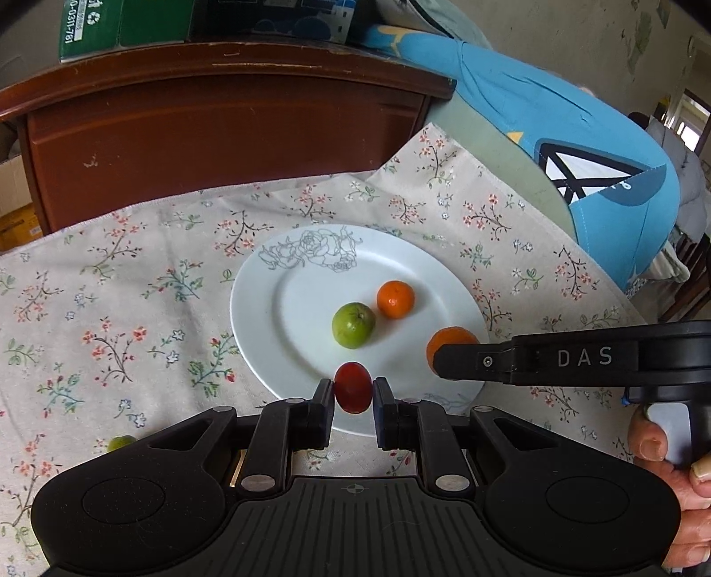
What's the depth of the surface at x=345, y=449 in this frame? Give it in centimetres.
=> 18.5 centimetres
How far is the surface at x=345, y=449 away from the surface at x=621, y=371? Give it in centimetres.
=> 15.4 centimetres
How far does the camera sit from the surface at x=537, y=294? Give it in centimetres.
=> 31.2 centimetres
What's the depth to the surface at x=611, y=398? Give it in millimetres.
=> 262 millimetres
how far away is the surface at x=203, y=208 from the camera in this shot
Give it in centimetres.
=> 28.1 centimetres
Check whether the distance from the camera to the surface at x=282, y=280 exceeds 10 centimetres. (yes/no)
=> yes
